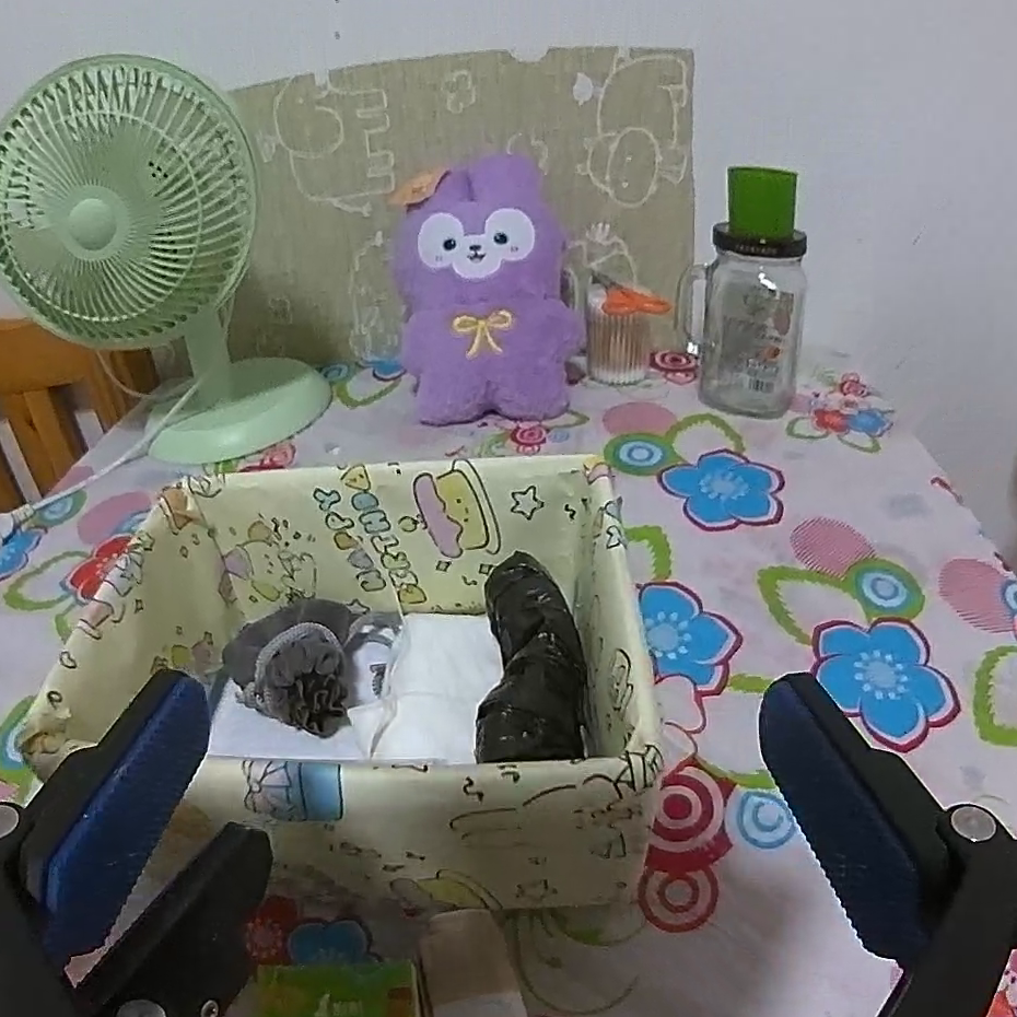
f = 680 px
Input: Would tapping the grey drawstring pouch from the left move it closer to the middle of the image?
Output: yes
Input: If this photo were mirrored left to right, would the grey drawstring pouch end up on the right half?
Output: yes
